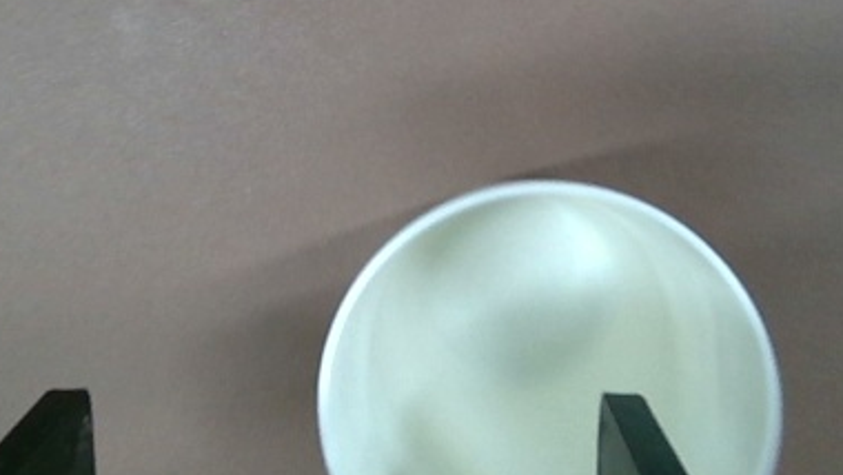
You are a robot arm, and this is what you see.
The cup at 549,398 — how far ahead of the fingertips along the approach axis? -> 55 millimetres
Is the gripper currently to the right of the cup at 549,398, so that it must move left? Yes or no? -> no
